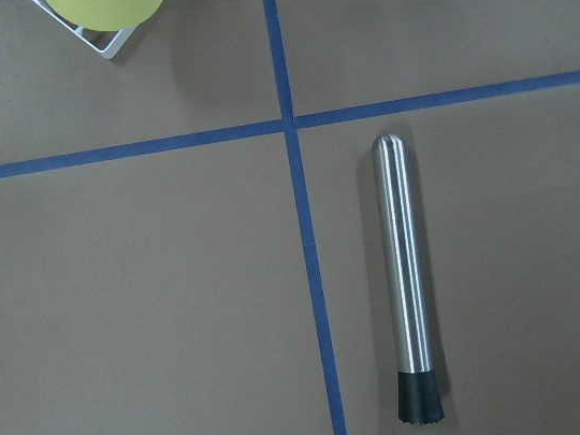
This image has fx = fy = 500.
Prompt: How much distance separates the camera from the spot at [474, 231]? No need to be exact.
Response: 15 in

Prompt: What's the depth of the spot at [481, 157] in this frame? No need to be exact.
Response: 15 in

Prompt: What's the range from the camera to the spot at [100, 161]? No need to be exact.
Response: 15 in

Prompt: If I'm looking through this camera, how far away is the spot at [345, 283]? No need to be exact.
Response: 15 in

